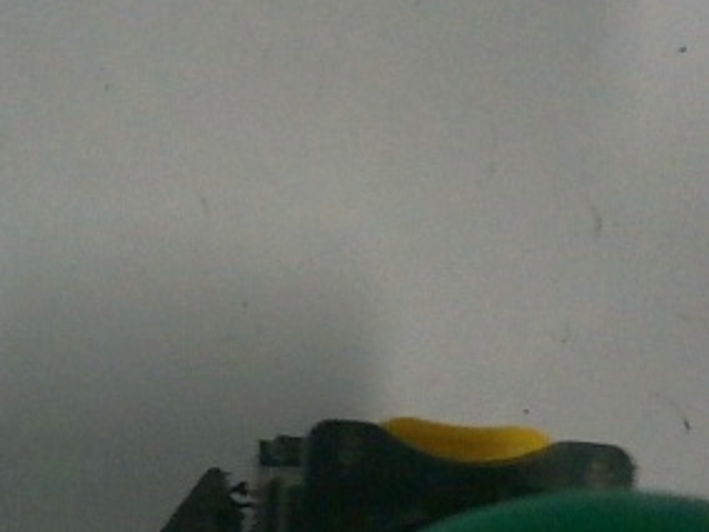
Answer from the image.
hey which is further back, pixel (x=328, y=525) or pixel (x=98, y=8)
pixel (x=98, y=8)
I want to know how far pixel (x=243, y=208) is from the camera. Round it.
Pixel (x=243, y=208) sits about 11 cm away.
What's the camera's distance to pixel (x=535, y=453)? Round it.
It's 8 cm away.
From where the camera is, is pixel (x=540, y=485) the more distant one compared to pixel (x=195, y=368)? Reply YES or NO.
NO.
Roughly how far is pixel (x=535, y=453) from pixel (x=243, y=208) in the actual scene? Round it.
5 cm
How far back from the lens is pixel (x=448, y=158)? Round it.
Somewhere near 12 cm.
